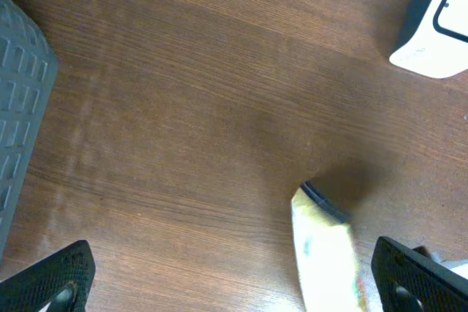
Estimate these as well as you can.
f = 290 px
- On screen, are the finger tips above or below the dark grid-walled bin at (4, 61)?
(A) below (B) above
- (A) below
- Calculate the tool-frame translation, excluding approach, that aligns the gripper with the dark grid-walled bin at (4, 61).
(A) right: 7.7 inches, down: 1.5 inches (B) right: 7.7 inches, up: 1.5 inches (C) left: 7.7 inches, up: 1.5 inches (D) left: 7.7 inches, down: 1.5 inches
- (C) left: 7.7 inches, up: 1.5 inches
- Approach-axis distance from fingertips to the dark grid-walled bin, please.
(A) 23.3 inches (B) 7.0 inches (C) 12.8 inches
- (B) 7.0 inches
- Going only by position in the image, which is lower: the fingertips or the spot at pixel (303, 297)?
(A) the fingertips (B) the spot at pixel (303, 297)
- (B) the spot at pixel (303, 297)
